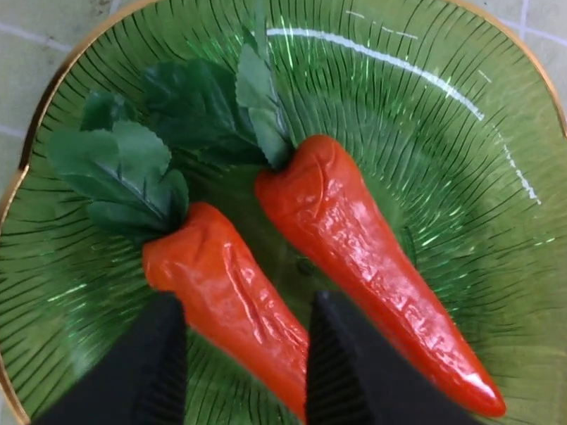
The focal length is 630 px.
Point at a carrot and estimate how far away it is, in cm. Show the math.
Position in the image: (201, 267)
Edges: (213, 343), (271, 285)
Span in the image = √((271 − 213)² + (343 − 285)²) = 82 px
Physical span ≈ 3.0 cm
Distance = focal length × physical span / span in the image = 630 × 3.0 / 82 = 23.0 cm
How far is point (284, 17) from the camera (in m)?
0.248
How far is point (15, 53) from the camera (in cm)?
25.4
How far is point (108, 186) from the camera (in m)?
0.225
